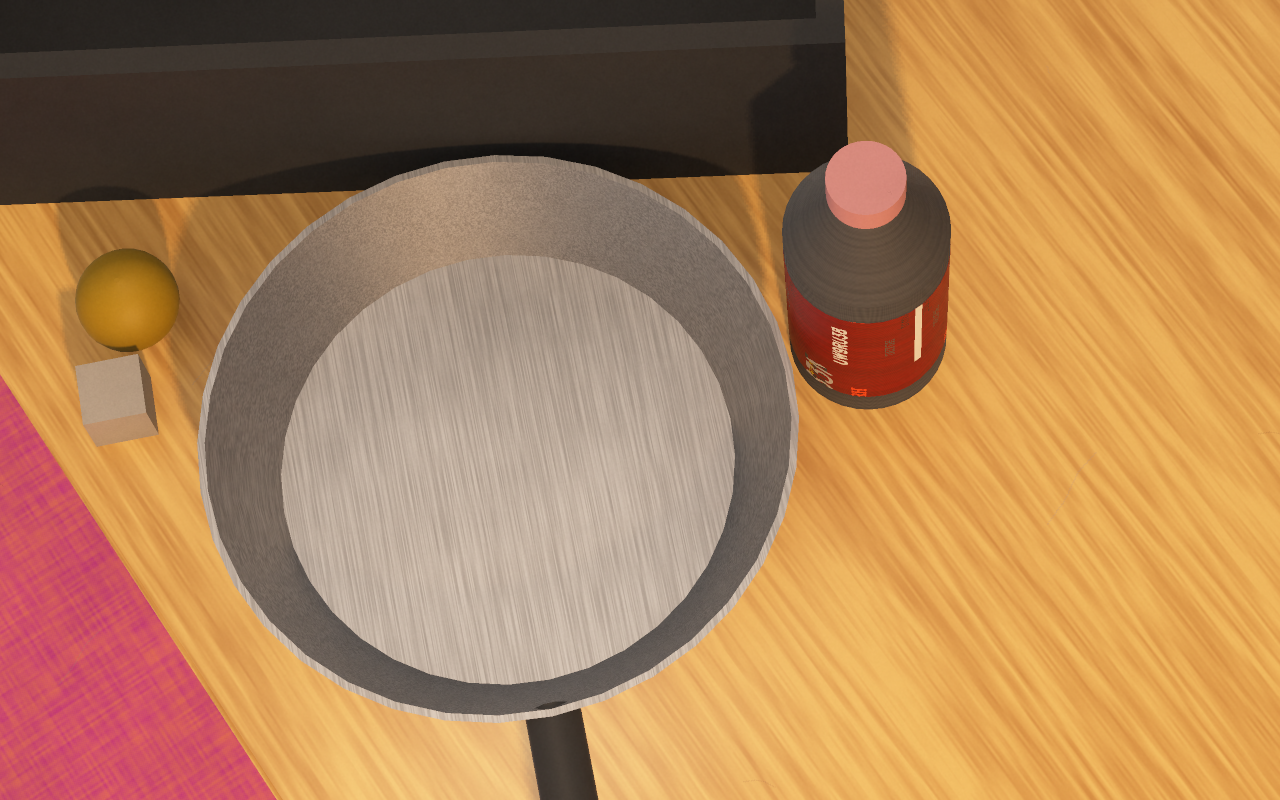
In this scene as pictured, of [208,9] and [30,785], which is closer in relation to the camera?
[208,9]

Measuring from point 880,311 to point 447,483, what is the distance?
0.676 feet

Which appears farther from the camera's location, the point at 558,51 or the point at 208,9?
the point at 208,9

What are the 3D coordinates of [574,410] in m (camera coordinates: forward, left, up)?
(1.416, 0.027, -0.004)

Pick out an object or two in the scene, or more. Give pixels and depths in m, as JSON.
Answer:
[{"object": "pan", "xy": [499, 444], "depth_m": 1.413}, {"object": "bottle", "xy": [867, 277], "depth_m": 1.300}]

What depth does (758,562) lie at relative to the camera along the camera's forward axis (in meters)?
1.345

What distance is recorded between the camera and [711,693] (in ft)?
4.509

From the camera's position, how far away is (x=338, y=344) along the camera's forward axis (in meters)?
1.434

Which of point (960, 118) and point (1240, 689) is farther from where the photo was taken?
point (960, 118)

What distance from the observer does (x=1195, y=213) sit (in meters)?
1.433

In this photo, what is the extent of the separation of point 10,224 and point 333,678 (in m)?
0.268

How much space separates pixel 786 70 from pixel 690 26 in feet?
0.144

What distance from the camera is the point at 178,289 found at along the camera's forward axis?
4.692ft

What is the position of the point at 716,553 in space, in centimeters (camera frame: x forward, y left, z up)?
(138.7, -3.1, -6.2)

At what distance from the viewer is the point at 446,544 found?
1.400m

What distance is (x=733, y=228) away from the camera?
1445 millimetres

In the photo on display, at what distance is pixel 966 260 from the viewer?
4.700 ft

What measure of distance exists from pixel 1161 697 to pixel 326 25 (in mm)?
457
